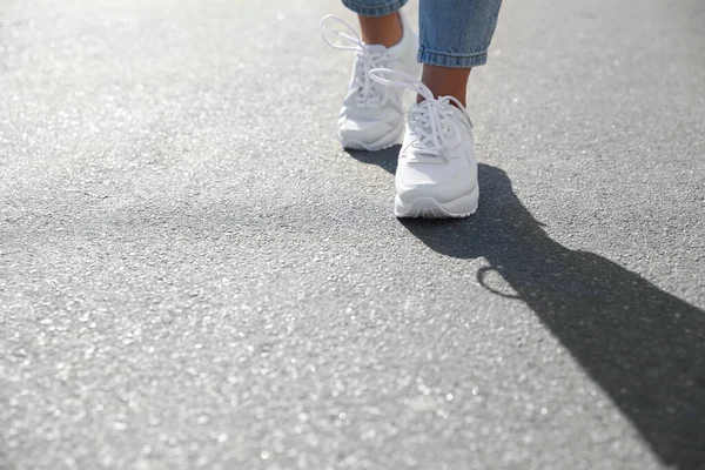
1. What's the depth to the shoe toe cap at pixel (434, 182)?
approx. 1.64 m
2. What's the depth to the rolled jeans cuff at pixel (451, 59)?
approx. 1.69 m
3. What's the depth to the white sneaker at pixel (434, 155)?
approx. 1.67 m
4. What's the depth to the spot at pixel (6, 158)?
approx. 1.88 m
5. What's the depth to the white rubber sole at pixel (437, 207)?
approx. 1.63 m
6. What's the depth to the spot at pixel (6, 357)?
approx. 1.39 m
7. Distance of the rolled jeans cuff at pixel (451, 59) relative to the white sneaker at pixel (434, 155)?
approx. 0.13 m
